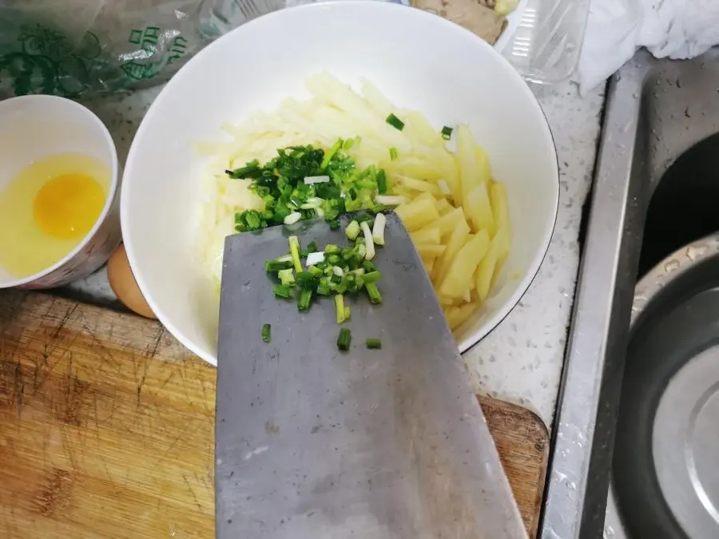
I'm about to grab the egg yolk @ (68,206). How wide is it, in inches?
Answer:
~1.6 inches.
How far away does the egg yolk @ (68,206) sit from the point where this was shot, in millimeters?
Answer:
~461 millimeters.
